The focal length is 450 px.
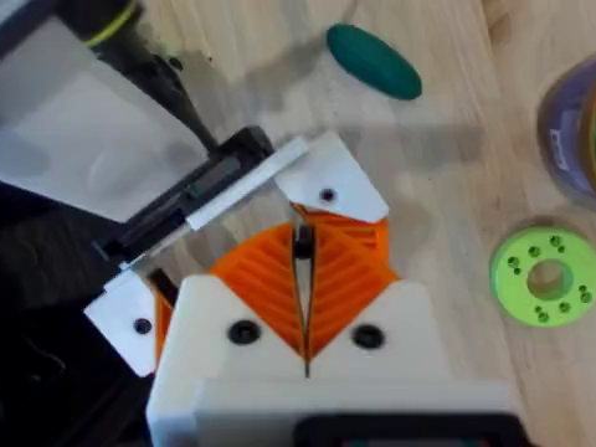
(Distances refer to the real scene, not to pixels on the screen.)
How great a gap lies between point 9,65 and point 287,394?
12.0cm

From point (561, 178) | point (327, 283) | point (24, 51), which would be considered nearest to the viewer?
point (24, 51)

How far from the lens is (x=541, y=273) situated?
0.41 meters

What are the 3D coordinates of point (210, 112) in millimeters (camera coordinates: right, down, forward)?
(-79, -101, 409)

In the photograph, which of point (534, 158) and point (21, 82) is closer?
point (21, 82)

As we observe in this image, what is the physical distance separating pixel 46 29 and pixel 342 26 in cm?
27.8

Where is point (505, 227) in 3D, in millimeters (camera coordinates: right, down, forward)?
(185, 4, 405)

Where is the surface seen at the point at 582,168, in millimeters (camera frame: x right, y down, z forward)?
(196, -38, 313)

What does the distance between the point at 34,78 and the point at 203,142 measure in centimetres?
9.7

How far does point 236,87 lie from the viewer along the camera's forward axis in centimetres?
40.2

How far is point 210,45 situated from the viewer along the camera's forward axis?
39.6 cm

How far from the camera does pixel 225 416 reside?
0.10 metres

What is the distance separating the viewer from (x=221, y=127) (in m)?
0.41

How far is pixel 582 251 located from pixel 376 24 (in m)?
0.26

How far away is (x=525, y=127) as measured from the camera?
386mm

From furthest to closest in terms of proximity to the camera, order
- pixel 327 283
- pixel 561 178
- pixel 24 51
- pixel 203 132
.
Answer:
pixel 561 178 → pixel 203 132 → pixel 327 283 → pixel 24 51

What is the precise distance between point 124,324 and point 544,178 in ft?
1.16

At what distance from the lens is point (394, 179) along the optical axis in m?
0.41

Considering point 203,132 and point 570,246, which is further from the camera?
point 570,246

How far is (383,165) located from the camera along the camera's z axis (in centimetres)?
40.4

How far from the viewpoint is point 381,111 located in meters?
0.39

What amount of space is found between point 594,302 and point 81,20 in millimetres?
452

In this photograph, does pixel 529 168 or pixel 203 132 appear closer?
pixel 203 132
